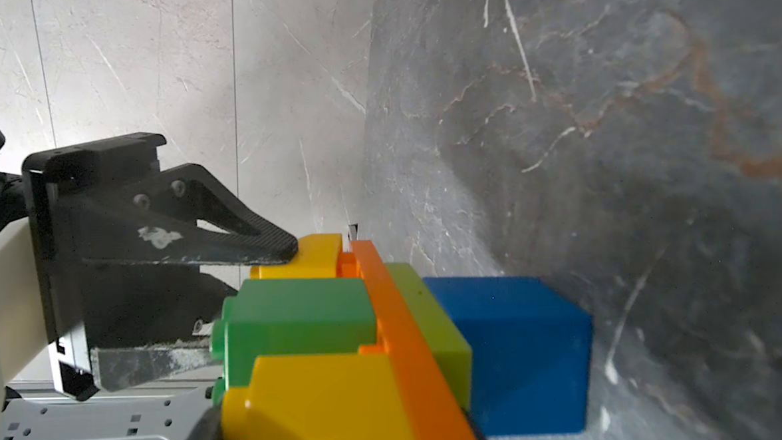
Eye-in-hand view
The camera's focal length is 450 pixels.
Would the blue brick located at 529,333 get closer to the centre if the camera's view shifted left?
No.

Measuring the gap starting at the blue brick located at 529,333 and ending at the gripper, which direction would the ruler point, from the camera's view, left or right?
Left.

